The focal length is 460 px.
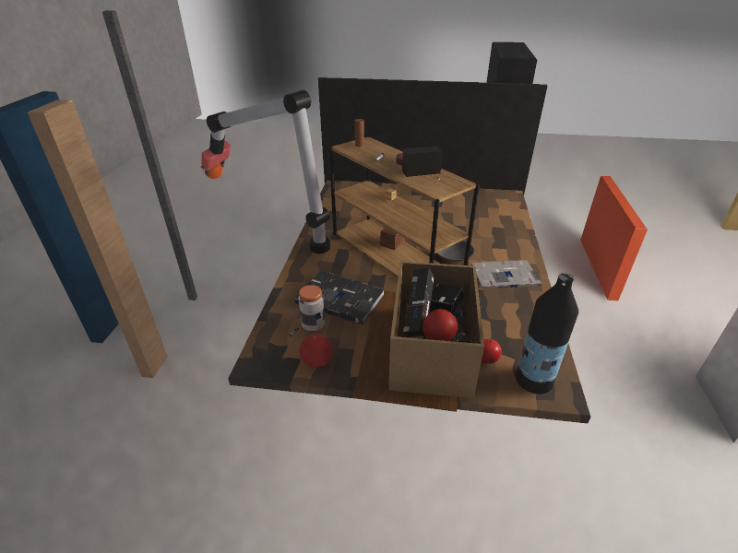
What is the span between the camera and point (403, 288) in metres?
1.281

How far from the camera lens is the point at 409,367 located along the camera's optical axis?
1042mm

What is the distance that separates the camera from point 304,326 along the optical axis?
1.257 metres

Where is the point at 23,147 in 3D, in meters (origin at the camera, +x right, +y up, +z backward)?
(-1.468, 0.547, -1.954)

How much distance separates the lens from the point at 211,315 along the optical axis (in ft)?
8.969

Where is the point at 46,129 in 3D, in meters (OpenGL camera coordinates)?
(-1.115, 0.509, -1.590)

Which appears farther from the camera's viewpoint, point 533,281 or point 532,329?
point 533,281

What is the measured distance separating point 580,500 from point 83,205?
7.427 feet

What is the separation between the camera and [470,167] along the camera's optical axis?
194.0 cm

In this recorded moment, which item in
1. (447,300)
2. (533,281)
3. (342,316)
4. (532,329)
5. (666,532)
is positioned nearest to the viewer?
(532,329)

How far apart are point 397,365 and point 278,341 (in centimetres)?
36.3

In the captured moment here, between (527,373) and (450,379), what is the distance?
7.25 inches

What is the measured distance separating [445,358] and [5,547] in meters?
1.844

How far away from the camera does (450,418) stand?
84.26 inches

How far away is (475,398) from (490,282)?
1.505ft

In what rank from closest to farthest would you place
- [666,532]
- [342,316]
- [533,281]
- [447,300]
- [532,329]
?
1. [532,329]
2. [447,300]
3. [342,316]
4. [533,281]
5. [666,532]

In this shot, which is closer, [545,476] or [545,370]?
[545,370]

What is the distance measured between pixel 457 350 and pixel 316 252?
2.383 ft

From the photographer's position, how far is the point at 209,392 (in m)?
2.270

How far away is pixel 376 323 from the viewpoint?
129.0cm

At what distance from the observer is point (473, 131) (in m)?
1.851

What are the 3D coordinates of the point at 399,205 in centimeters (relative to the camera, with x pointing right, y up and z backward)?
(10.1, 23.4, -150.3)
